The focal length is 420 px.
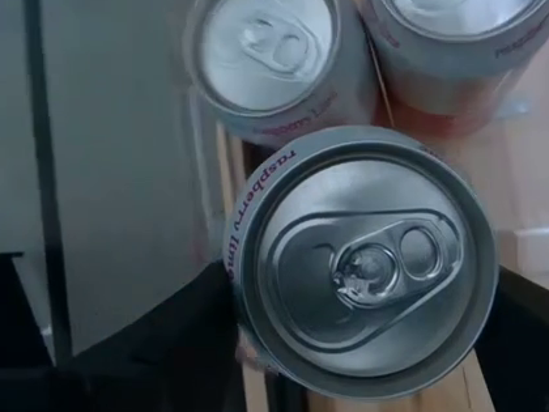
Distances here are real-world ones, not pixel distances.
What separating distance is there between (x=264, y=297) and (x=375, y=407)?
188mm

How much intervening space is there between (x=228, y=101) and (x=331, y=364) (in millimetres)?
90

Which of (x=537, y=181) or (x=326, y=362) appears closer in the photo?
(x=326, y=362)

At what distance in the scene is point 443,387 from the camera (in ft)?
0.751

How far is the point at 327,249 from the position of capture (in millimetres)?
90

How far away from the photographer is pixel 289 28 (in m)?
0.131

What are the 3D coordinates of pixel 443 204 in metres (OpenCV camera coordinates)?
(0.036, 0.000, 0.087)

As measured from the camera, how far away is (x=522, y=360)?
0.237 ft

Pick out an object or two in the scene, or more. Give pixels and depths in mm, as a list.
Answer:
- silver-white soda can (365,264): 88 mm

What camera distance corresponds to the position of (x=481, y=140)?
225mm

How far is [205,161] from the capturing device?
286 mm

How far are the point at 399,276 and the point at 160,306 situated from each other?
48mm

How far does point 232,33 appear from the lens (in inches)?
5.37

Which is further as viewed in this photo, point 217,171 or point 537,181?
point 217,171

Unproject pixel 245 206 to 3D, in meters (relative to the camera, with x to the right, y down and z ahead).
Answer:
(-0.006, 0.000, 0.095)

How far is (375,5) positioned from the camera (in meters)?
0.130

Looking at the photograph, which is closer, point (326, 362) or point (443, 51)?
point (326, 362)
